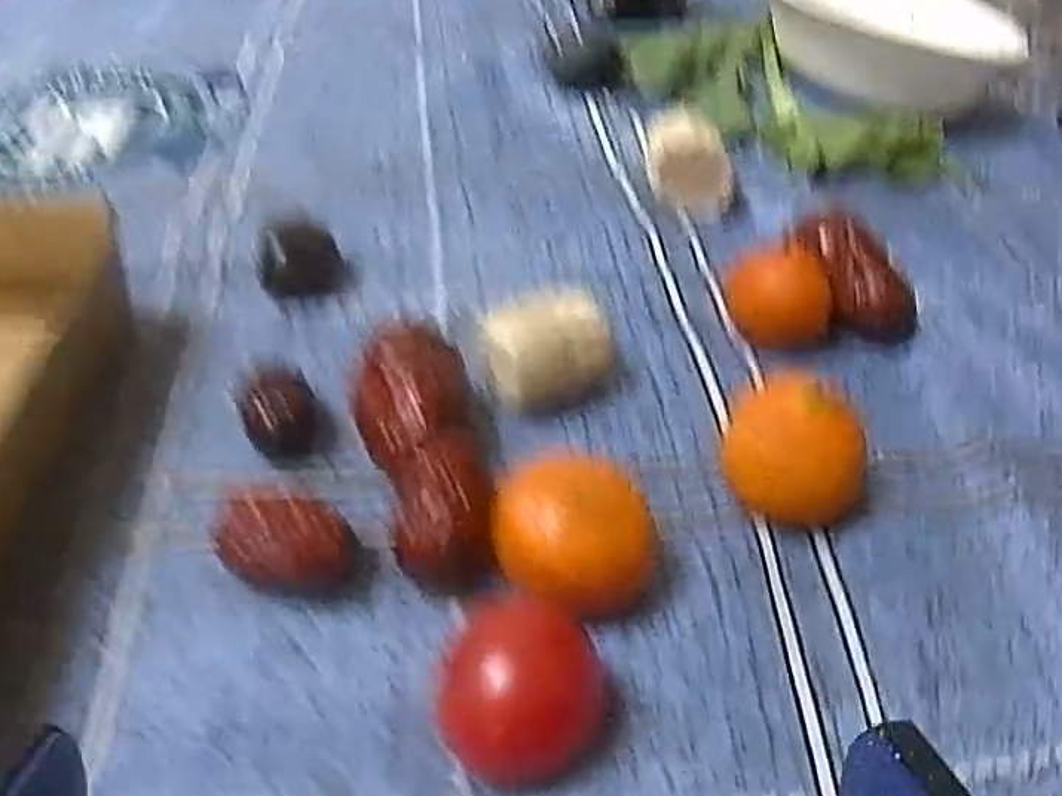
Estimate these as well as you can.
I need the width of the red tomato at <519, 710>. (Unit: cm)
2.9 centimeters.
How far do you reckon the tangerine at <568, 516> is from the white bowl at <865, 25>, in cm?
30.4 centimeters.
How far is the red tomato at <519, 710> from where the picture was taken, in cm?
14.6 centimeters.
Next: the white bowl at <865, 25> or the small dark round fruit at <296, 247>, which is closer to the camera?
The small dark round fruit.
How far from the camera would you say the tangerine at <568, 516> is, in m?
0.174 meters.
